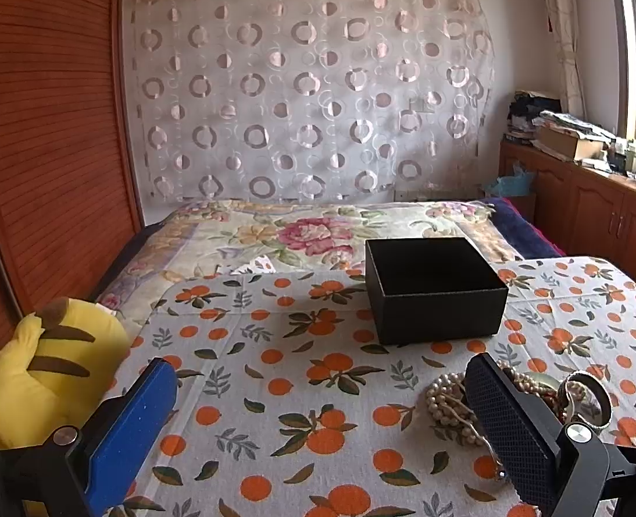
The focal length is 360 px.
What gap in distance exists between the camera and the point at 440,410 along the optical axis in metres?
0.253

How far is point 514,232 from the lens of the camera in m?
1.249

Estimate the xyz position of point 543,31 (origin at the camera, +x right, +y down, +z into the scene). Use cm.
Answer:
(158.2, -159.2, 176.0)

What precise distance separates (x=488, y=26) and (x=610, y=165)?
118.1cm

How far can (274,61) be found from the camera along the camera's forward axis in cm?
188.9

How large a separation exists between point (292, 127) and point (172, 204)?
3.078ft

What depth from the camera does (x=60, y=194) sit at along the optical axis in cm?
80.1

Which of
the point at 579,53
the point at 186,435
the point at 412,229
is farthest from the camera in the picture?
the point at 579,53

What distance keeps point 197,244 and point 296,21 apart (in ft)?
4.985

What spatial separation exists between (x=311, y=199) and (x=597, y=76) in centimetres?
204.6

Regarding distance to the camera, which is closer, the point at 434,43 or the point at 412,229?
the point at 412,229

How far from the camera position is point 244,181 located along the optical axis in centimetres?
220.3

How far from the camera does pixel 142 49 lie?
1.779 metres

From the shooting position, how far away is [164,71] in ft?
6.102

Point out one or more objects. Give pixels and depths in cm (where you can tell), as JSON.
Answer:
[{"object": "yellow plush toy", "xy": [43, 381], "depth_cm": 36.9}, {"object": "box", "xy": [435, 287]}]

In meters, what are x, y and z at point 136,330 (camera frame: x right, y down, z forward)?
(-0.382, 0.151, 0.675)

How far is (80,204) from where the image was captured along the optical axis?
904 millimetres

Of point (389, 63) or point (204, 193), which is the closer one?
point (389, 63)
